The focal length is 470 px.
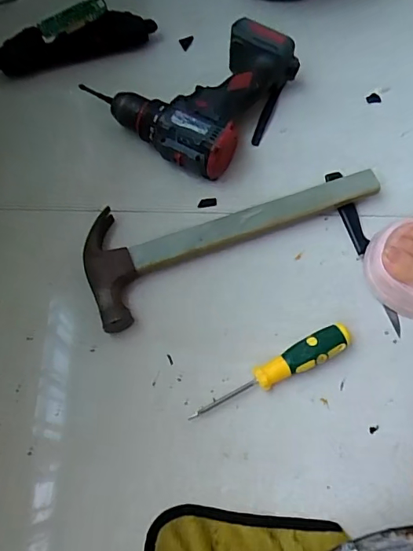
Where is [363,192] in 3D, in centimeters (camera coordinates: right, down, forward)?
(17.2, -9.0, 51.1)

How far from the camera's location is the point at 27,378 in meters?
0.443

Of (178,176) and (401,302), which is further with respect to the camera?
(178,176)

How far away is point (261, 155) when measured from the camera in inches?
21.88

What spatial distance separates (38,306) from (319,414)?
295 millimetres

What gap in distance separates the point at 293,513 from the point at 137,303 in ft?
0.796

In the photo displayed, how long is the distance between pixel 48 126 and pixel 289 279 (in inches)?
14.08

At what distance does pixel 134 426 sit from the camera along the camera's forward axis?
1.403 feet

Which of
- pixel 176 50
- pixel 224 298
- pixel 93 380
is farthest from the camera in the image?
pixel 176 50

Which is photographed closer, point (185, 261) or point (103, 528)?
point (103, 528)

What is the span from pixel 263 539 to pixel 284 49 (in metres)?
0.511

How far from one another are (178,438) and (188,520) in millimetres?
68

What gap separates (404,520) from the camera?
0.404m

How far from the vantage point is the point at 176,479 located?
41.5 cm

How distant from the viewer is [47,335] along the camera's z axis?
459mm

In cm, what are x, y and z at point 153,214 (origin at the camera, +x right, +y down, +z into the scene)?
(-5.8, -6.6, 51.7)

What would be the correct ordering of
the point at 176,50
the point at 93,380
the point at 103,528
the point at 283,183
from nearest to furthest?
1. the point at 103,528
2. the point at 93,380
3. the point at 283,183
4. the point at 176,50

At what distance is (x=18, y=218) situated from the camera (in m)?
0.502

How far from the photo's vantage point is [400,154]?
1.835 feet

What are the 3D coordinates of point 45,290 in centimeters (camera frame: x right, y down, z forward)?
(-16.1, 1.5, 47.1)

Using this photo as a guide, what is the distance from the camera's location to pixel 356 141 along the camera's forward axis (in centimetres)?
56.5

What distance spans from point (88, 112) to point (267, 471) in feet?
1.522

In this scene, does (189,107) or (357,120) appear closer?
(189,107)
